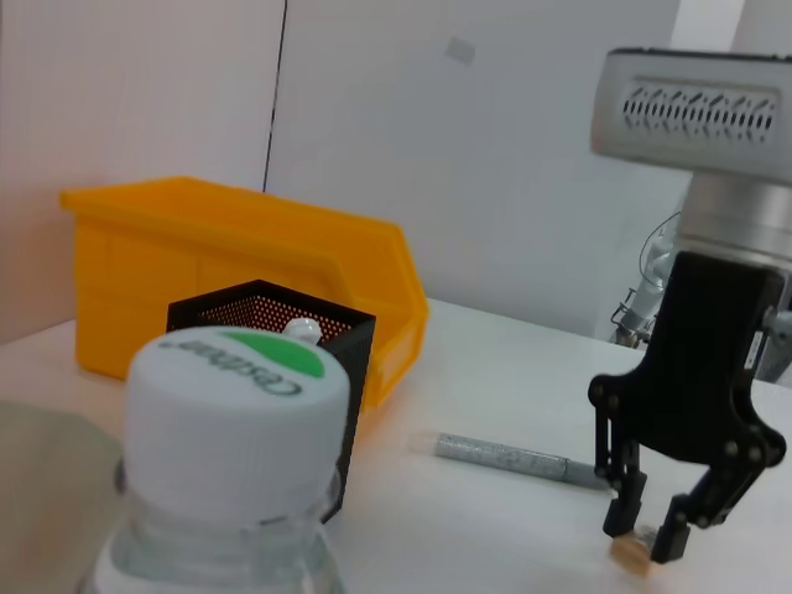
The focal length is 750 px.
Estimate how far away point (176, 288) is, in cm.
46.3
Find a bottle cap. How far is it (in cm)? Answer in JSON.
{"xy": [238, 408], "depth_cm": 9.8}
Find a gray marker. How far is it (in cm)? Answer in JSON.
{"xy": [449, 446], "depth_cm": 46.7}
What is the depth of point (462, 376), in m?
0.611
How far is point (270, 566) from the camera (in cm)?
11.0
